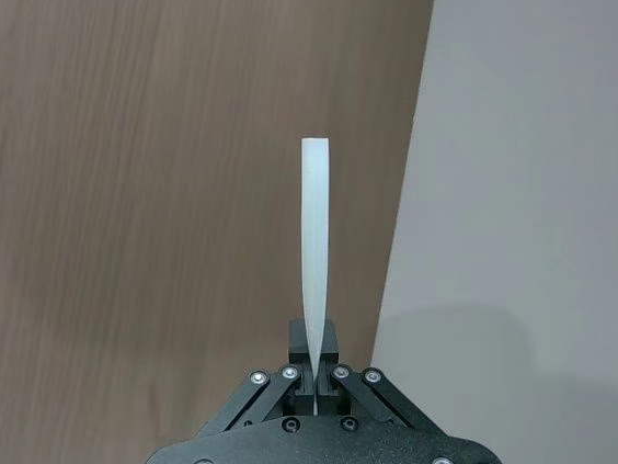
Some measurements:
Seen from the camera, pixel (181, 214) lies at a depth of 13.4 in.
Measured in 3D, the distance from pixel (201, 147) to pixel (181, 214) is 2.2 in.
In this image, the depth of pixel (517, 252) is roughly 22.7 in.
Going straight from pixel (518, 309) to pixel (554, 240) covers 4.0 in.
